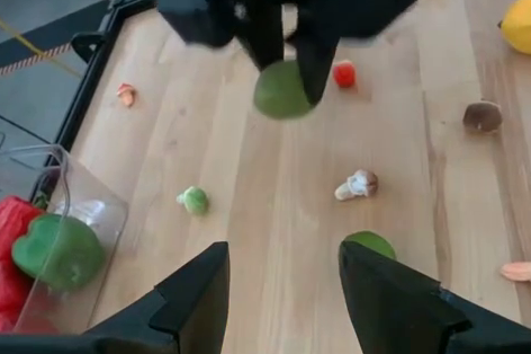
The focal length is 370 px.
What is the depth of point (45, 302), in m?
0.361
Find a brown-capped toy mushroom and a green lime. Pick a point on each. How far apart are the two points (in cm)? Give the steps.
Brown-capped toy mushroom: pixel (482, 116), depth ≈ 29.3 cm
Green lime: pixel (279, 95), depth ≈ 29.6 cm
Gap across the image ≈ 16.5 cm
Depth gap = 29.6 - 29.3 = 0.3 cm
Distance = sqrt(gap across the image^2 + depth gap^2) = sqrt(16.5^2 + 0.3^2) = 16.5 cm
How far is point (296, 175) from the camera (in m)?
0.365
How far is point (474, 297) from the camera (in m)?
0.255
